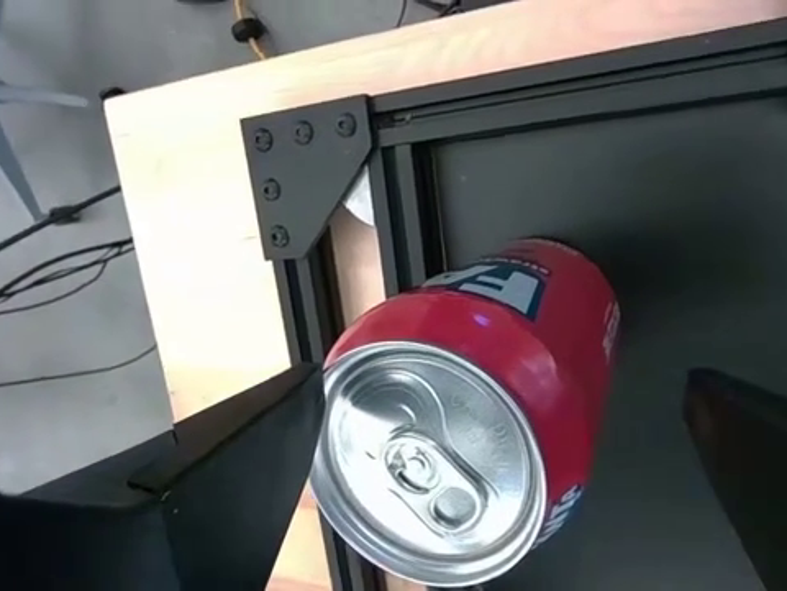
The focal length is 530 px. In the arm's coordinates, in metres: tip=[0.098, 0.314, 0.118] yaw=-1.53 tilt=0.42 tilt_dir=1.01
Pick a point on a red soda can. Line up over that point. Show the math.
Red soda can: pixel (477, 409)
Where the gripper would land: (507, 393)
Gap right in the image ≈ -0.002 m
Gap up in the image ≈ 0.001 m
Image right, in the arm's axes = (cos(yaw), sin(yaw)) = (cos(-1.53), sin(-1.53)) = (0.041, -0.999)
Image up, in the arm's axes = (-sin(yaw), cos(yaw)) = (0.999, 0.041)
Move = gap right × image right + gap up × image up = -0.002 × (0.041, -0.999) + 0.001 × (0.999, 0.041) = (0.001, 0.002) m
Target = tip + move = (0.098, 0.314) + (0.001, 0.002) = (0.099, 0.316) m
Length of the move = √(0.001² + 0.002²) = 0.002 m
Lined up to begin with (within 0.02 m)? 0.002 < 0.02, so yes
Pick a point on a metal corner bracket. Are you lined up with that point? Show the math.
Metal corner bracket: pixel (297, 166)
Where the gripper would land: (507, 393)
Gap right in the image ≈ -0.108 m
Gap up in the image ≈ 0.061 m
Image right, in the arm's axes = (cos(yaw), sin(yaw)) = (cos(-1.53), sin(-1.53)) = (0.041, -0.999)
Image up, in the arm's axes = (-sin(yaw), cos(yaw)) = (0.999, 0.041)
Move = gap right × image right + gap up × image up = -0.108 × (0.041, -0.999) + 0.061 × (0.999, 0.041) = (0.057, 0.110) m
Target = tip + move = (0.098, 0.314) + (0.057, 0.110) = (0.155, 0.424) m
Length of the move = √(0.057² + 0.110²) = 0.124 m
Lined up (within 0.02 m)? 0.124 ≥ 0.02, so no
